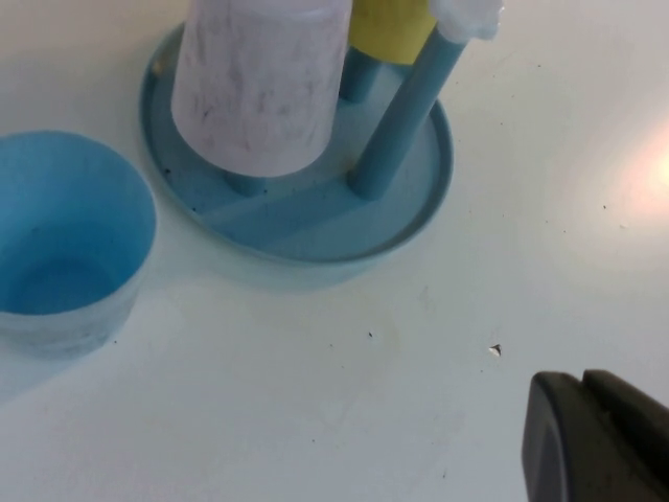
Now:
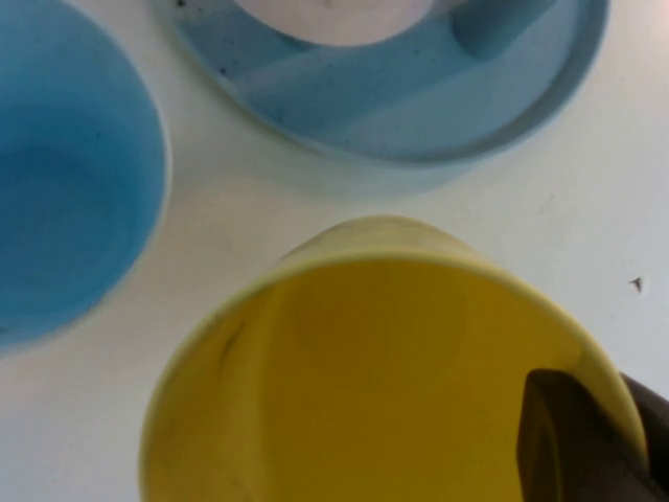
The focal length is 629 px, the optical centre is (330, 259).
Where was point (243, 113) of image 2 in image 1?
[206, 235]
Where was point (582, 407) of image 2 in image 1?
on the gripper
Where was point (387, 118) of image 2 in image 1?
[306, 236]
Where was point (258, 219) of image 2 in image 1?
[217, 301]
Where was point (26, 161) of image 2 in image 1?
[59, 264]
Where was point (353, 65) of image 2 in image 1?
[282, 204]
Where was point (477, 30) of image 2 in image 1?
[360, 179]
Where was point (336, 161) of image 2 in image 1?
[271, 263]
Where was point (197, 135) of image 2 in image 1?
[175, 249]
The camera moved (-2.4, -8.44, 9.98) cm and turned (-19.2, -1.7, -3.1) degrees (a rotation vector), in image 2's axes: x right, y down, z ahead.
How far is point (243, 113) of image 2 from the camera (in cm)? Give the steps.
In image 1: (206, 235)
Lens distortion: small
Without the rotation = (206, 235) rotated by (19.2, 1.7, 3.1) degrees = (225, 7)
Parallax in y = 7 - 113 = -106 px
Pixels from centre = 7 - 259 = -252 px
Depth = (focal length * move down - pixels from centre * move ahead) / parallax = (629 * (-8.44) - (-252) * 9.98) / (-106) = (-5308.76 - (-2514.96)) / (-106) = -2793.8 / (-106) = 26.4 cm
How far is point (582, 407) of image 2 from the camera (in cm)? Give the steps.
In image 1: it moves with the camera, so can't triangulate
Depth by eye ≈ 9.5 cm
